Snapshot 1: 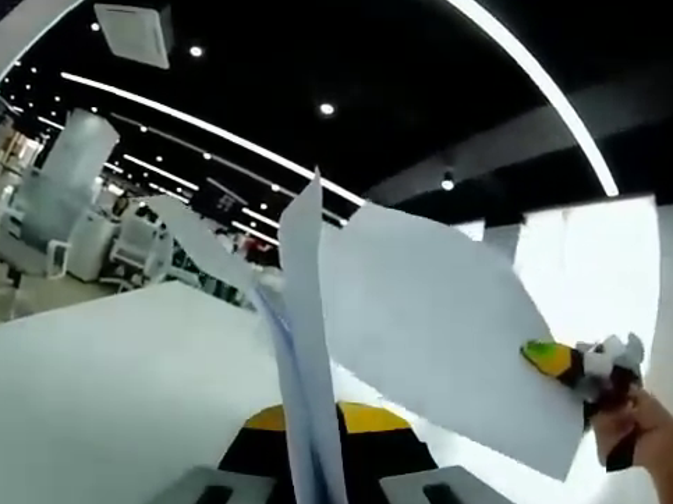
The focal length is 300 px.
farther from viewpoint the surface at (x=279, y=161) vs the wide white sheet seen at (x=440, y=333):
The surface at (x=279, y=161).
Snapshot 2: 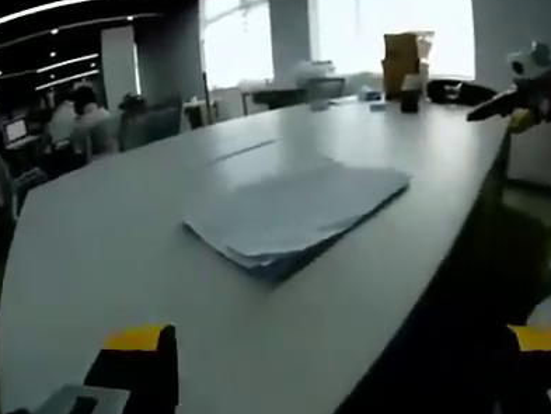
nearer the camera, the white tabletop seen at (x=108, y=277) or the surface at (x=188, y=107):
The white tabletop seen at (x=108, y=277).
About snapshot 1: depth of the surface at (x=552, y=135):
1.92 meters.
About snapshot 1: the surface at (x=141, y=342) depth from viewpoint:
0.26 meters.
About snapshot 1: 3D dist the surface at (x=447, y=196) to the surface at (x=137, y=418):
4.06 meters.
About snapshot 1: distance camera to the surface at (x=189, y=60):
2.70 meters.
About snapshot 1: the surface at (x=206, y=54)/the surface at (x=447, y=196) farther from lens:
The surface at (x=447, y=196).
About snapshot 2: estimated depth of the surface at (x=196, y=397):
0.17 meters.
